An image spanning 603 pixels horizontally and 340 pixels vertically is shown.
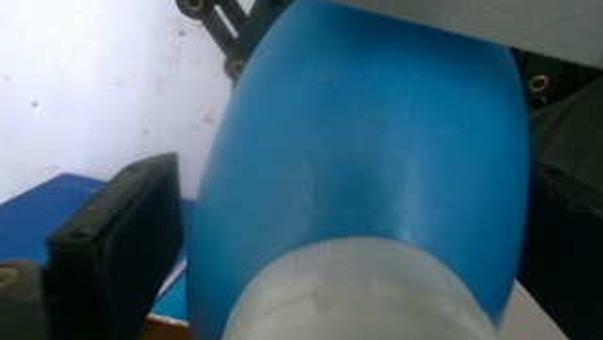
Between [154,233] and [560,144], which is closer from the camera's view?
[154,233]

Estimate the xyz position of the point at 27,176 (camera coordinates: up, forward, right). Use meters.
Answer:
(-0.006, 0.380, -0.258)

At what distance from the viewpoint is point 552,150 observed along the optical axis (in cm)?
45.5

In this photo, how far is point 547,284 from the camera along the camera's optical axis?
0.292 feet

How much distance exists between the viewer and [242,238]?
0.241ft

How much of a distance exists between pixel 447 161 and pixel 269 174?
0.031 meters

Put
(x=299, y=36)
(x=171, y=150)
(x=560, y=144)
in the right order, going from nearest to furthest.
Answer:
1. (x=299, y=36)
2. (x=171, y=150)
3. (x=560, y=144)

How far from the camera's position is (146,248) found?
0.284ft

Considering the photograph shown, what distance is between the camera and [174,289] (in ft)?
0.835

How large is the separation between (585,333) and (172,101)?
337mm

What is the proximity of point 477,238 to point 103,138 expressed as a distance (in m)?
0.366

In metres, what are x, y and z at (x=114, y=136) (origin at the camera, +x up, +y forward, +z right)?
(0.030, 0.368, -0.170)

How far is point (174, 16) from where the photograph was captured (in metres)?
0.335

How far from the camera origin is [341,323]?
0.167 ft

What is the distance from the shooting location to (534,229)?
92 mm

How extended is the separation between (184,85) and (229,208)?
0.302 metres

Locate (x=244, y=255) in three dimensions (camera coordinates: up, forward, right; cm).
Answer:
(-1.5, 7.3, -1.0)

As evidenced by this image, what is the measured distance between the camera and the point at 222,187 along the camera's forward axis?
7.8 cm

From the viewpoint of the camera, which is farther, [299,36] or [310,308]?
[299,36]

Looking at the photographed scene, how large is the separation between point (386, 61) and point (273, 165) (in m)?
0.028

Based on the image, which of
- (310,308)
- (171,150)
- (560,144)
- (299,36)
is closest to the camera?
(310,308)

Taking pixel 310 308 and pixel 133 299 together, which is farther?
pixel 133 299
